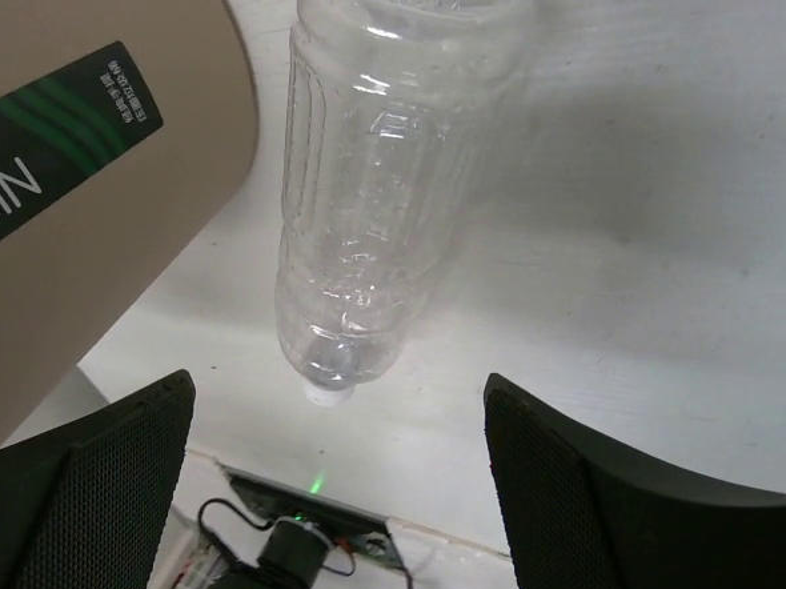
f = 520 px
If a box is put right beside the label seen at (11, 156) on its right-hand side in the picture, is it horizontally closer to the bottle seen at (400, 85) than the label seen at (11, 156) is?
yes
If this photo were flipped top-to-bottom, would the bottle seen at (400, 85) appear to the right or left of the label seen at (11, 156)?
right
